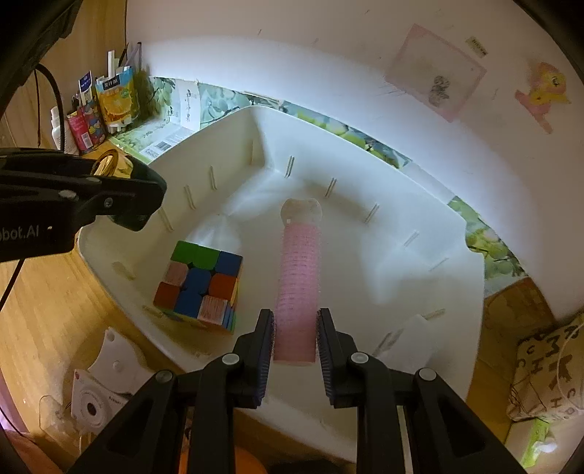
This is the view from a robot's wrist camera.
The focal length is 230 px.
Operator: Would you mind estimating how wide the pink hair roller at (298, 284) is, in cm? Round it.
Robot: Approximately 2 centimeters
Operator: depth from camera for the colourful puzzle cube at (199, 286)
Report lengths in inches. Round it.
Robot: Approximately 6 inches
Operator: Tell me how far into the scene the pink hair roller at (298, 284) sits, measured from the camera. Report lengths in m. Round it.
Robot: Approximately 0.12 meters
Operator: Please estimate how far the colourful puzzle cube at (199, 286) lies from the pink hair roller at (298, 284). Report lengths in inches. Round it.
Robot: Approximately 3 inches
